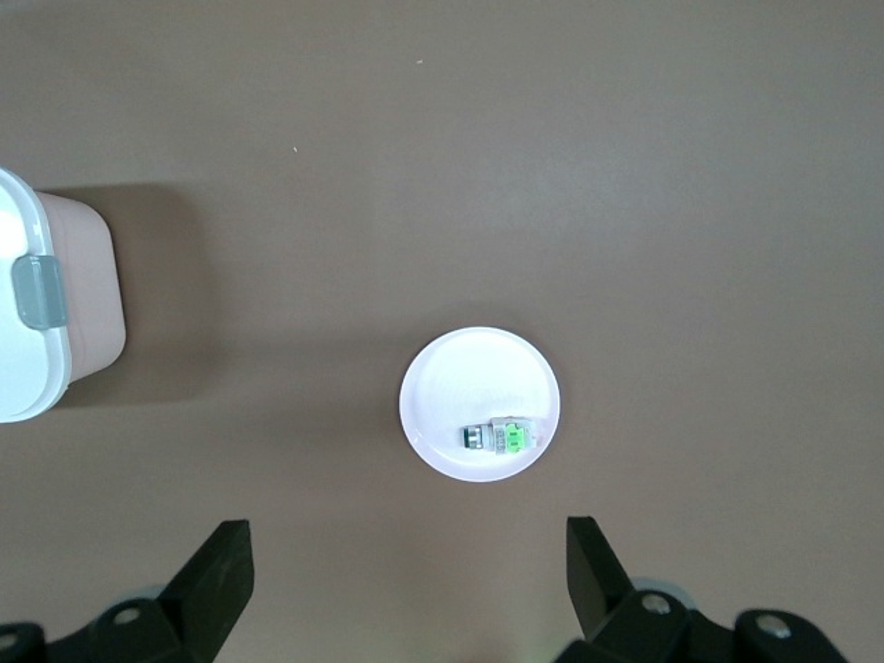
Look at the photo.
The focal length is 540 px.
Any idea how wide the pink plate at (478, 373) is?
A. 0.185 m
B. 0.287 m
A
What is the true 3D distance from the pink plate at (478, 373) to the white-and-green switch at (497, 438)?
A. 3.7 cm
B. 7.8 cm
B
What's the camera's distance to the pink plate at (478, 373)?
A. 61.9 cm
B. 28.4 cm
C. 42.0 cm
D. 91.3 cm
A
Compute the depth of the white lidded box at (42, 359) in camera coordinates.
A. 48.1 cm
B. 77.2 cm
A
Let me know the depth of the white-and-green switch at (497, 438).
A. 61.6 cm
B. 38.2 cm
A
